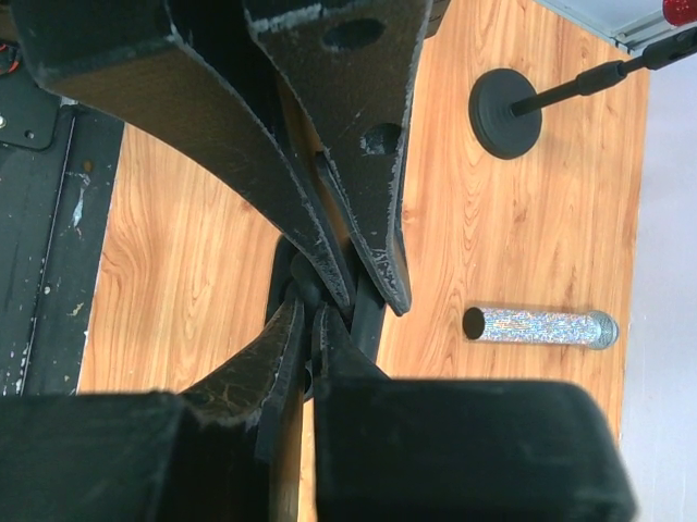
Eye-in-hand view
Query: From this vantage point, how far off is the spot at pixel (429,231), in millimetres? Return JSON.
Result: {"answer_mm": 530}
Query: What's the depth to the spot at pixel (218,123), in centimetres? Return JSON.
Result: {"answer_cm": 7.2}
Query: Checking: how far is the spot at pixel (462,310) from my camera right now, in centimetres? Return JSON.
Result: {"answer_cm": 55.1}
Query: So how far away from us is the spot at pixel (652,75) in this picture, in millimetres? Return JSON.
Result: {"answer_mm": 727}
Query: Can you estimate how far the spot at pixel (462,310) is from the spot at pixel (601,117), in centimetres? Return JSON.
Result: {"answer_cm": 37.1}
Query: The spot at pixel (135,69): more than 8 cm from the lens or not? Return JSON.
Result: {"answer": false}
